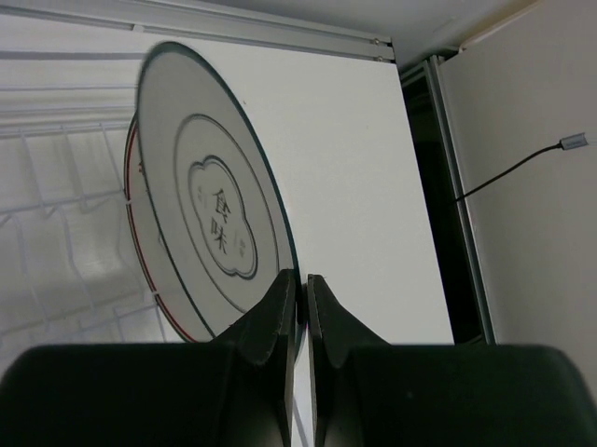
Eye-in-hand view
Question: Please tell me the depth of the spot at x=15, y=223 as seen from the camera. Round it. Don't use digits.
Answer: thirty centimetres

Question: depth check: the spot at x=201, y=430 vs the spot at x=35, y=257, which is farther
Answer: the spot at x=35, y=257

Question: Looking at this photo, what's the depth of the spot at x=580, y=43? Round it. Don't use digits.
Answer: fifty-seven centimetres

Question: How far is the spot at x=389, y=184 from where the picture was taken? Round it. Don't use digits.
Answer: fifty-five centimetres

